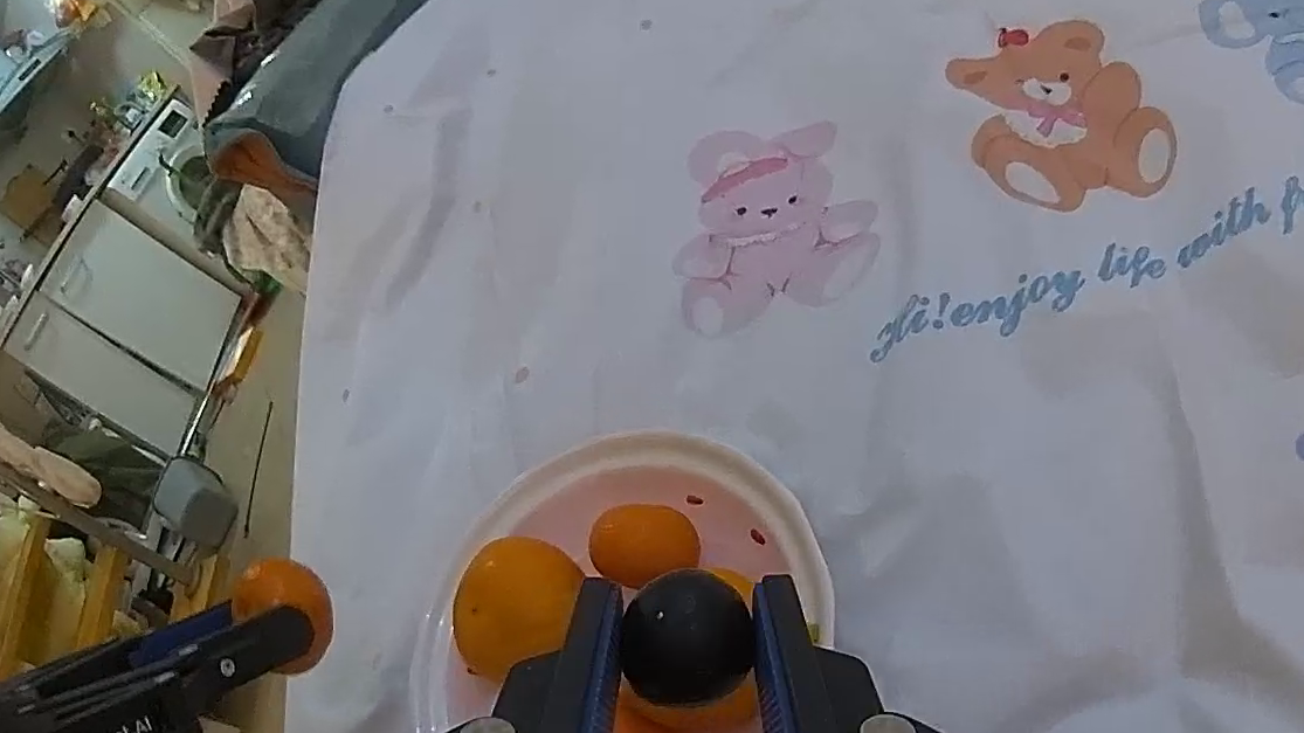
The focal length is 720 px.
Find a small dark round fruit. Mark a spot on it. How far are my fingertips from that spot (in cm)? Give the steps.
Where the fingertips would meet: at (693, 616), depth ≈ 12.9 cm
Small dark round fruit: at (687, 649), depth ≈ 11.2 cm
Ahead = object depth − fingertip depth = 11.2 − 12.9 = -1.7 cm
Right of the fingertips ≈ -0.1 cm
Down from the fingertips ≈ 0.1 cm
Straight-line distance = √(ahead² + right² + down²) = √((-1.7)² + (-0.1)² + 0.1²) = 1.7 cm
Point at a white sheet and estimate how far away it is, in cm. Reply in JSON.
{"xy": [1290, 527], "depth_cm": 16.8}
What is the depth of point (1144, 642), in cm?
18.6
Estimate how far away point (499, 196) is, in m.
0.505
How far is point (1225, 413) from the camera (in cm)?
19.8
